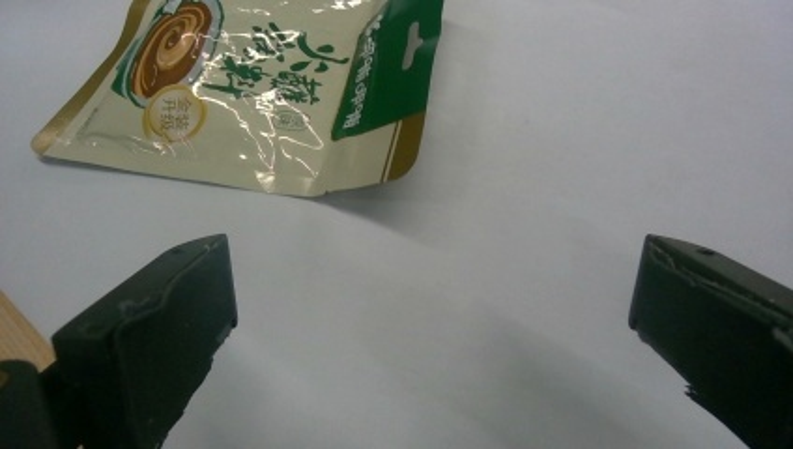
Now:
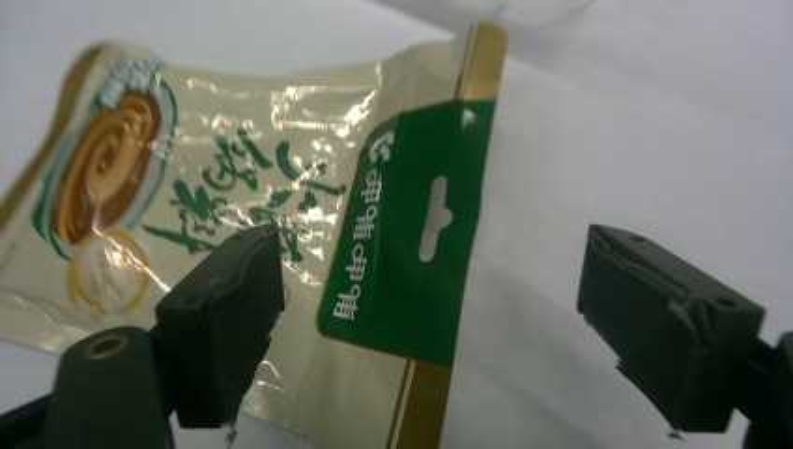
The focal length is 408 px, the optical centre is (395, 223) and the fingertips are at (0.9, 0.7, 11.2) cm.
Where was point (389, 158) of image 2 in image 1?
[380, 27]
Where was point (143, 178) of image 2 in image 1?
[199, 54]
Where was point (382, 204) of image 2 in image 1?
[376, 53]
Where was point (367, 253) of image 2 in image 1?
[366, 85]
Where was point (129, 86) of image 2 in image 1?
[186, 0]
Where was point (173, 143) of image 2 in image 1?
[221, 32]
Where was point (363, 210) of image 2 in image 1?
[362, 63]
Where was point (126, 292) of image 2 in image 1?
[188, 125]
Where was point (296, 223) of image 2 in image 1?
[313, 79]
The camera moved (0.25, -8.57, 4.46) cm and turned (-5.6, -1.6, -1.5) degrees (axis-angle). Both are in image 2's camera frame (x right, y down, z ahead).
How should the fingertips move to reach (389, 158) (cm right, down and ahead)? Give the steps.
In image 1: (380, 27)
Lens distortion: small
With the camera's turn undone = (380, 27) rotated by (5.6, 1.6, 1.5) degrees = (397, -25)
Shift in y = -25 - 158 = -183 px
Pixels from centre = -25 - 223 = -248 px
Depth = (focal length * move down - pixels from centre * move ahead) / shift = (408 * (-8.57) - (-248) * 4.46) / (-183) = (-3496.56 - (-1106.08)) / (-183) = -2390.48 / (-183) = 13.1 cm
Right of the camera = (x - centre x) * depth / focal length = (389 - 395) * 13.1 / 408 = -0.2 cm
Down from the camera = (y - centre y) * depth / focal length = (158 - 223) * 13.1 / 408 = -2.1 cm
From the fingertips = (right, down, depth) - fingertips = (-0.2, -2.1, 13.1) - (0.9, 0.7, 11.2) = (-1.1, -2.8, 1.9) cm
Between the fingers? no
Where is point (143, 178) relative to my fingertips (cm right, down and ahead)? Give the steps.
In image 1: (199, 54)
Lens distortion: small
With the camera's turn undone = (199, 54) rotated by (5.6, 1.6, 1.5) degrees = (209, 3)
Shift in y = 3 - 178 = -175 px
Pixels from centre = 3 - 223 = -220 px
Depth = (focal length * move down - pixels from centre * move ahead) / shift = (408 * (-8.57) - (-220) * 4.46) / (-175) = (-3496.56 - (-981.2)) / (-175) = -2515.36 / (-175) = 14.4 cm
Right of the camera = (x - centre x) * depth / focal length = (143 - 395) * 14.4 / 408 = -8.9 cm
Down from the camera = (y - centre y) * depth / focal length = (178 - 223) * 14.4 / 408 = -1.6 cm
From the fingertips = (right, down, depth) - fingertips = (-8.9, -1.6, 14.4) - (0.9, 0.7, 11.2) = (-9.8, -2.3, 3.2) cm
Between the fingers? no
